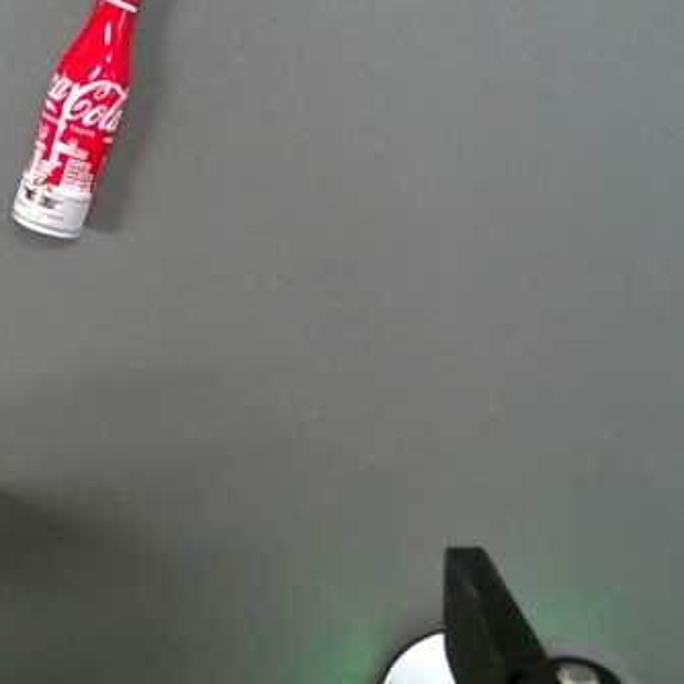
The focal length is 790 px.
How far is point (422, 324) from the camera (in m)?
0.63
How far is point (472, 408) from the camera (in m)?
0.65
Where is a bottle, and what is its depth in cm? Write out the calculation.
Pixel: (91, 80)
Opposite edges: (47, 90), (121, 114)
Size in pixels = √((121 − 47)² + (114 − 90)²) = 78 px
Actual size ≈ 5.2 cm
Distance = focal length × actual size / size in pixels = 790 × 5.2 / 78 = 52.7 cm
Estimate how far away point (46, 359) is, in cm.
63.5
